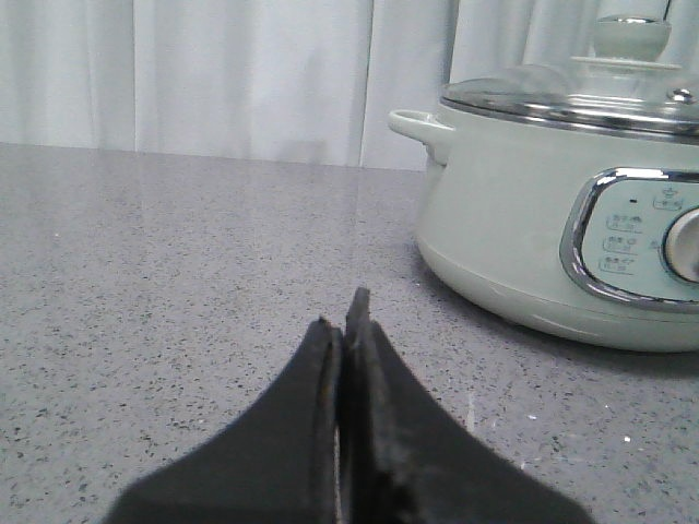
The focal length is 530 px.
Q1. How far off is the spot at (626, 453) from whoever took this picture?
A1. 24cm

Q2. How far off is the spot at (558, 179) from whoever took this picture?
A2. 29cm

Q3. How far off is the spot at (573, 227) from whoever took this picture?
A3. 29cm

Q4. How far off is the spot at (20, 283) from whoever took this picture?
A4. 36cm

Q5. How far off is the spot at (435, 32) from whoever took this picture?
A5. 73cm

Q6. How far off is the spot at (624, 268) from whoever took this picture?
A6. 28cm

